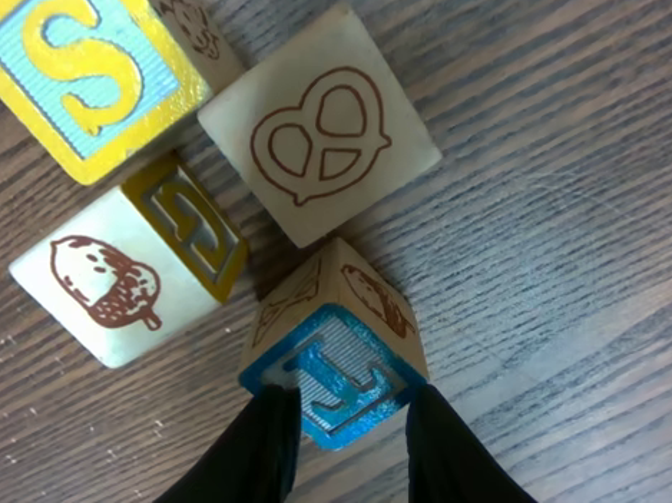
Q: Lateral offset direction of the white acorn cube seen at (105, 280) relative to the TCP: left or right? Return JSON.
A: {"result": "left"}
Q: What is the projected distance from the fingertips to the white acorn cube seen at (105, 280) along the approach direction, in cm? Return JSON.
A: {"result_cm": 0.5}
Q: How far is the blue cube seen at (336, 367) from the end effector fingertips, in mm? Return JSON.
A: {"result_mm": 10}
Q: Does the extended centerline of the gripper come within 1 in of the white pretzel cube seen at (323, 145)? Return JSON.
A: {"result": false}
